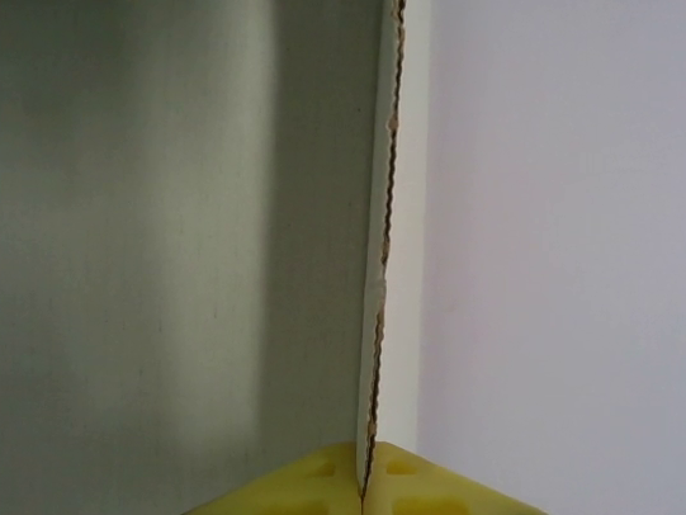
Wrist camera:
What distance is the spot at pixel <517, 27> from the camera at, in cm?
Roughly 46.6 cm.
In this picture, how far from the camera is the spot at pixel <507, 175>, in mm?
It's about 491 mm away.
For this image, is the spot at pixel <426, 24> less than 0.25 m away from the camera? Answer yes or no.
No
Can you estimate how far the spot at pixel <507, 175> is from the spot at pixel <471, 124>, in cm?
I'd say 6.3 cm.
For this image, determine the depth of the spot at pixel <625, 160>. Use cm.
Looks like 44.9 cm.
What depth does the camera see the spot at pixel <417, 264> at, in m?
The depth is 0.515 m.
